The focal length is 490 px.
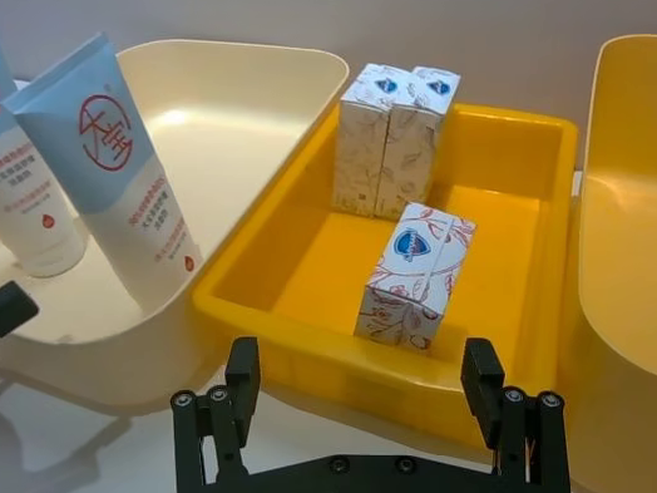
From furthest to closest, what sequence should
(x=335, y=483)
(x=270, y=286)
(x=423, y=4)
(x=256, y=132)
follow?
(x=256, y=132) > (x=423, y=4) > (x=270, y=286) > (x=335, y=483)

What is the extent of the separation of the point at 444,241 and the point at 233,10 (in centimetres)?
35.7

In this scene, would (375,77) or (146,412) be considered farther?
(375,77)

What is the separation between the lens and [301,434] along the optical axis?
27.3cm

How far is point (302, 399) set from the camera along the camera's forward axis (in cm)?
28.8

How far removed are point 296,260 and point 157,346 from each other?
128 millimetres

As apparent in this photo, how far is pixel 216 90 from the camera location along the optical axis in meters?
0.524

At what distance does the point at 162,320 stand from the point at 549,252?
0.676 ft

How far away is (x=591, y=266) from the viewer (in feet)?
1.146

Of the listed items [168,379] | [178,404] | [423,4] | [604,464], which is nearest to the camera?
[178,404]

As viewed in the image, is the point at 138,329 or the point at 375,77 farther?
the point at 375,77

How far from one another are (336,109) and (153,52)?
9.51 inches

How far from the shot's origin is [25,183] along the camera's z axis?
33.5 centimetres

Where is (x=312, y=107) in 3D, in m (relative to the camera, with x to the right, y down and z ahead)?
(-0.015, -0.138, 0.490)

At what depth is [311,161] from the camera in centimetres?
34.5

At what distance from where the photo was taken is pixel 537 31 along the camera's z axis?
0.373 meters

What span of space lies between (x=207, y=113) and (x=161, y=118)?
2.03 inches

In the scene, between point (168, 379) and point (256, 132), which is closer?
point (168, 379)

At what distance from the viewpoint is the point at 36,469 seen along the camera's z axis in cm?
27.0

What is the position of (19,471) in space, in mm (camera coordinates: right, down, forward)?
(-172, 125, 270)

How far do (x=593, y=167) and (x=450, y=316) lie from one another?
0.198 metres

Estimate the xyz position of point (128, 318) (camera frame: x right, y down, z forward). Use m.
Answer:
(-0.140, 0.050, 0.345)

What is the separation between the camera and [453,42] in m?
0.405
